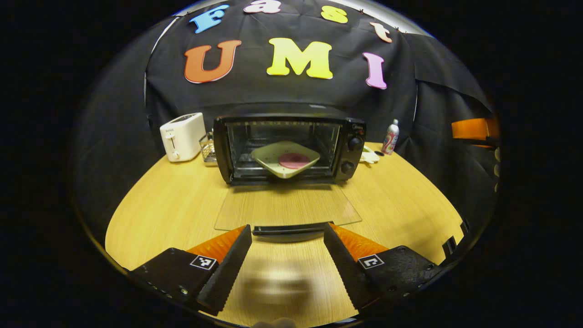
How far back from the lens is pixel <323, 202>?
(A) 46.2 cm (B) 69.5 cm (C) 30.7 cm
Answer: C
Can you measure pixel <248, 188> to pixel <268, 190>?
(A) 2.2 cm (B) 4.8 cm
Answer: B
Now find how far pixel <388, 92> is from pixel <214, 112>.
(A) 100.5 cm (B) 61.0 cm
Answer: A
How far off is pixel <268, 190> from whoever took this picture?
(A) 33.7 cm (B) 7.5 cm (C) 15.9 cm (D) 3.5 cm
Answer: A
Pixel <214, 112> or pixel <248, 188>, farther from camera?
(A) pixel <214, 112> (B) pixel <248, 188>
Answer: A
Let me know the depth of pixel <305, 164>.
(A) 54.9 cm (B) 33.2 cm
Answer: B
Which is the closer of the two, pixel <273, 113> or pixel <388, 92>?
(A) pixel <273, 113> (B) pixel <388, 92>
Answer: A
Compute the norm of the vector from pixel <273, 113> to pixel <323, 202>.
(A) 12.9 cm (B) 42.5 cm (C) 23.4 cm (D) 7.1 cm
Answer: C
